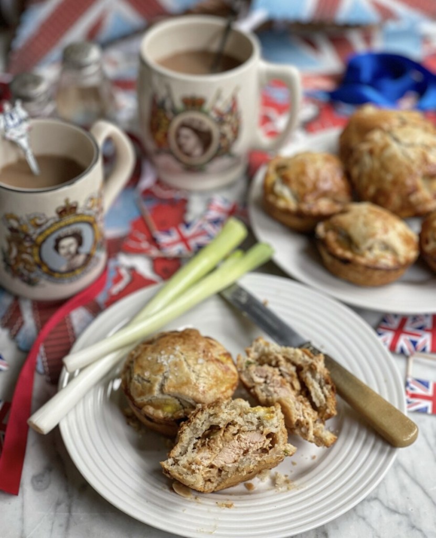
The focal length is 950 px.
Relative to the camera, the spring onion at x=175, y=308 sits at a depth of 63 centimetres.
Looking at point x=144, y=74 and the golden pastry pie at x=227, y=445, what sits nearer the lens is the golden pastry pie at x=227, y=445.
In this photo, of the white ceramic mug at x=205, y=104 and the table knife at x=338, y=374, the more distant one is the white ceramic mug.
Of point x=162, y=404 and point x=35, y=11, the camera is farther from point x=35, y=11.
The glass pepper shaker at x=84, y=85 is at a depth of 77 centimetres.
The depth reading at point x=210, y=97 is 71 centimetres.
